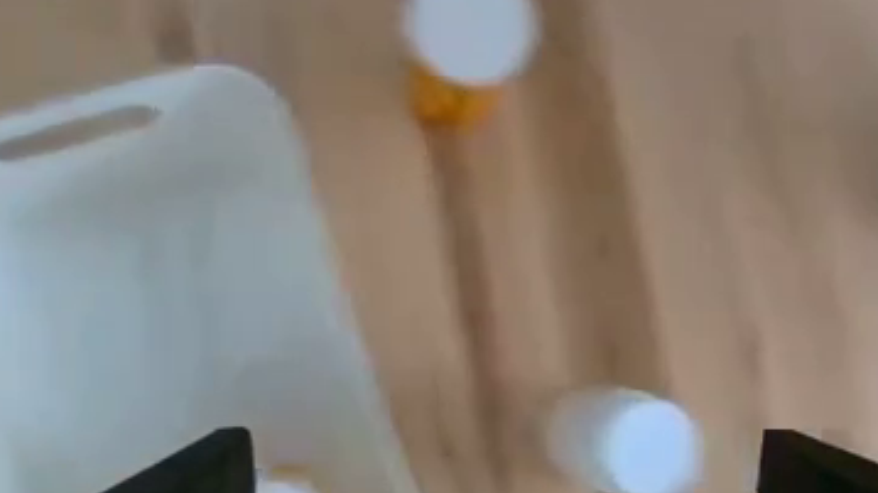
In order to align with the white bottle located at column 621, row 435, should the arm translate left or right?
Right
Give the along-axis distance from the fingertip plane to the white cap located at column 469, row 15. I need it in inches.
8.0 inches
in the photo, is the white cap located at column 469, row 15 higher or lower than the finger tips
Higher
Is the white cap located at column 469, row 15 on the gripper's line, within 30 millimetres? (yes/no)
No
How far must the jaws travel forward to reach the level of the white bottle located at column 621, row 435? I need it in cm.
14.0 centimetres
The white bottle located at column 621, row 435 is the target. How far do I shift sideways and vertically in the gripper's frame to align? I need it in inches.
1.9 inches to the right / 2.9 inches down
